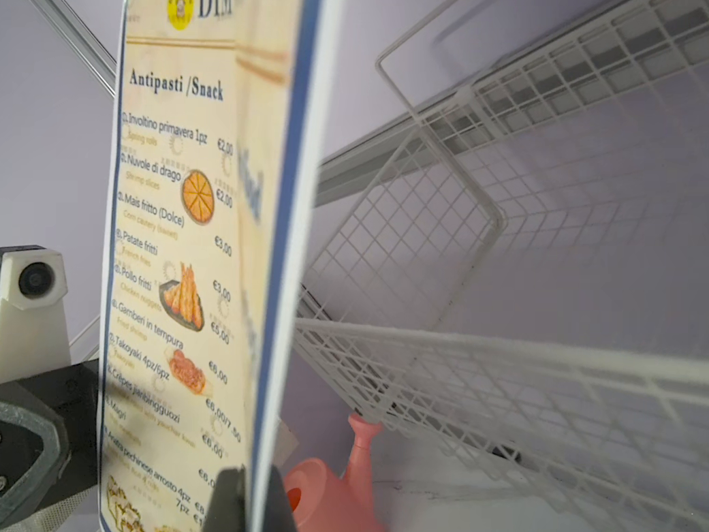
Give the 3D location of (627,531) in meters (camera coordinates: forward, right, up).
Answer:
(0.476, 0.220, -0.208)

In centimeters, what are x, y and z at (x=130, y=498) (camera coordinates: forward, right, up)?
(22.9, -11.8, -11.4)

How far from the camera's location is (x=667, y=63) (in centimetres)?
20.4

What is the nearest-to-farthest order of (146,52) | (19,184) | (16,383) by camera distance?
(146,52), (16,383), (19,184)

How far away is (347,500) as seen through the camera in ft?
1.922

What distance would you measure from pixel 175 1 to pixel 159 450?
18.1cm

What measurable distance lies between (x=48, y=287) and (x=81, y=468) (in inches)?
4.10

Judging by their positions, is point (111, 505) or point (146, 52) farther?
point (111, 505)

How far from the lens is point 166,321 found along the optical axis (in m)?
0.186

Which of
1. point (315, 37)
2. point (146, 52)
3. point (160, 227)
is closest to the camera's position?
point (315, 37)

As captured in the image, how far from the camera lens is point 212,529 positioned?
7.5 cm

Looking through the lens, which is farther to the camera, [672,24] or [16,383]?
[16,383]

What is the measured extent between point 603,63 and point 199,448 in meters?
0.225

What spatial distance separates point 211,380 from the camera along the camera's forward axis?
0.583ft

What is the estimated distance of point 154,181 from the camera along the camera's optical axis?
0.150 metres

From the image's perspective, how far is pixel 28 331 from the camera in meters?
0.249

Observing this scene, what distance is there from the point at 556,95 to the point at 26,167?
65.4 centimetres

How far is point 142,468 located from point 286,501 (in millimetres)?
172

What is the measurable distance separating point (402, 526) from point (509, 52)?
0.549m

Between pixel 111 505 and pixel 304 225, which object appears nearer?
pixel 304 225

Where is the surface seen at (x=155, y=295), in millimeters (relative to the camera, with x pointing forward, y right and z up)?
(186, -86, -12)

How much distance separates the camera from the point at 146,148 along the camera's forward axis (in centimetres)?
14.7

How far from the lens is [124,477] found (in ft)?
0.747
